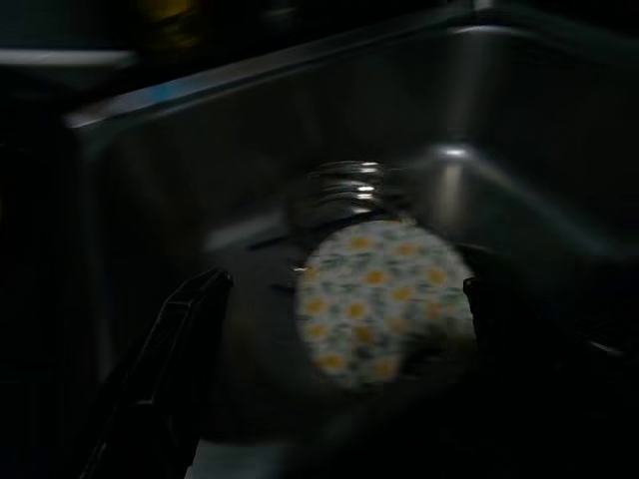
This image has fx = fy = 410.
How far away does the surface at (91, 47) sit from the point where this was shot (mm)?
Somewhere near 359 mm.

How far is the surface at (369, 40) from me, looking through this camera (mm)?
Close to 451 mm.

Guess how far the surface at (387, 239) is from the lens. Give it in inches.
16.9 in or so.

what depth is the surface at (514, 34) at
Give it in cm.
The surface at (514, 34) sits about 45.1 cm away.

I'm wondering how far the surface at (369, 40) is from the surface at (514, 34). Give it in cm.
Somewhere around 16.3 cm.

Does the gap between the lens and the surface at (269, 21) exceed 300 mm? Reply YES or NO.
YES.

